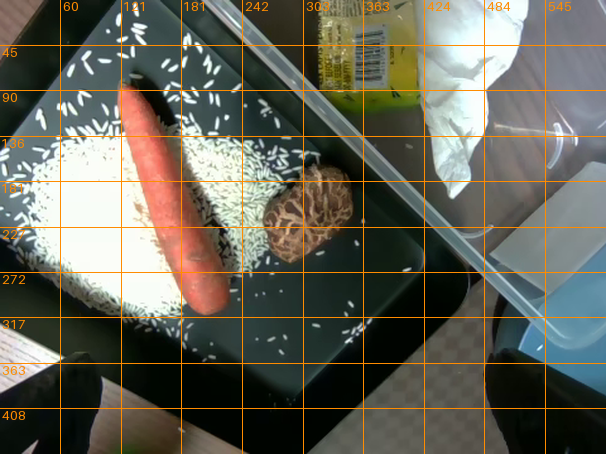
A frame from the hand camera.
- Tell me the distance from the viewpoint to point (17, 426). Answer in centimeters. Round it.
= 7
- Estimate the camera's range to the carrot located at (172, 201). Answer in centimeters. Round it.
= 22
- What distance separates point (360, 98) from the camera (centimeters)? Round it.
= 23
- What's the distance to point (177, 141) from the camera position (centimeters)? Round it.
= 23
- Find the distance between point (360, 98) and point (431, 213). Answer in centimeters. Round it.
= 9
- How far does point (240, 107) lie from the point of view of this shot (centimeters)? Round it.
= 23
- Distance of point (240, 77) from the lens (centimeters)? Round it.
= 23
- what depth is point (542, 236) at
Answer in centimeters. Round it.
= 27
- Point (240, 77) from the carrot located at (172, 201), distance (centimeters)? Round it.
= 8
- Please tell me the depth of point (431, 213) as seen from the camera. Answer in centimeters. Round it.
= 18
